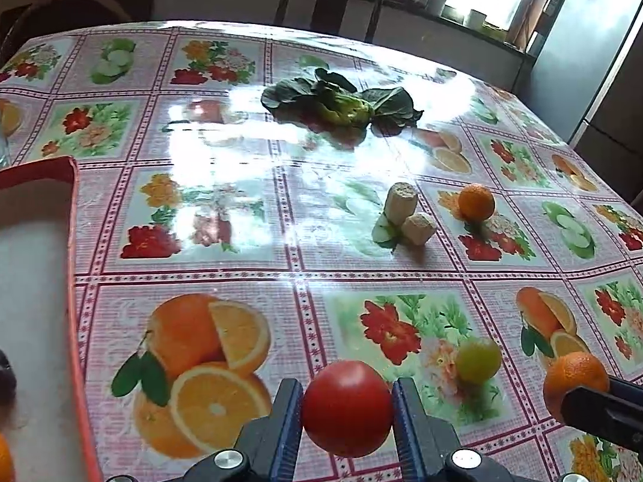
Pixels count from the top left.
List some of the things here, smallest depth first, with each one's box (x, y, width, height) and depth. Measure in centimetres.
1. green grape: [456, 338, 46, 47], 19.4 cm
2. green leafy vegetable: [261, 67, 163, 61], 34.9 cm

